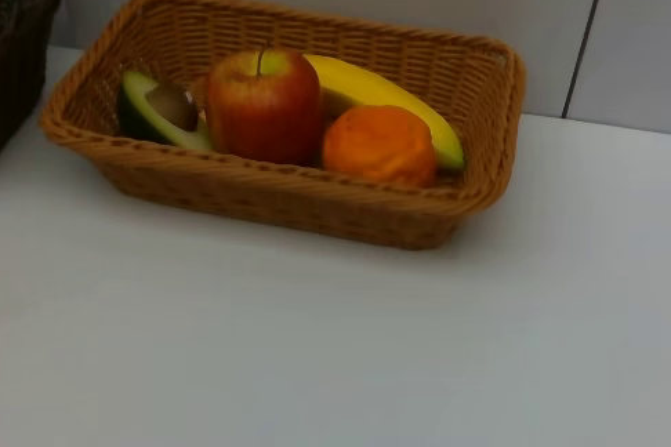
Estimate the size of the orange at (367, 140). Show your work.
Physical size ≈ 7.0 cm
Edges: (326, 134), (434, 150)
Size in pixels = √((434 − 326)² + (150 − 134)²) = 109 px
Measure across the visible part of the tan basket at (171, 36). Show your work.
Physical size ≈ 29.3 cm
Edges: (61, 82), (514, 154)
Size in pixels = √((514 − 61)² + (154 − 82)²) = 459 px
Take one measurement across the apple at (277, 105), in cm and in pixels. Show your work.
Physical size ≈ 7.5 cm
Edges: (208, 100), (322, 109)
Size in pixels = √((322 − 208)² + (109 − 100)²) = 114 px
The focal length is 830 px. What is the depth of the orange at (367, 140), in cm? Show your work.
Distance = focal length × physical size ÷ size in pixels = 830 × 7.0 ÷ 109 = 53.3 cm
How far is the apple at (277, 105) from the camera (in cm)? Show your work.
Distance = focal length × physical size ÷ size in pixels = 830 × 7.5 ÷ 114 = 54.6 cm
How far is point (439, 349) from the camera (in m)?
0.502
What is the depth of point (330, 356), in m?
0.494
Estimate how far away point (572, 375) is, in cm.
49.4
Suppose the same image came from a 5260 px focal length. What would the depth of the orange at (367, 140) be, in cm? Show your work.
Distance = focal length × physical size ÷ size in pixels = 5260 × 7.0 ÷ 109 = 337.8 cm
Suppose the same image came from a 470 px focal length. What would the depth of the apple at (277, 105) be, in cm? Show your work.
Distance = focal length × physical size ÷ size in pixels = 470 × 7.5 ÷ 114 = 30.9 cm
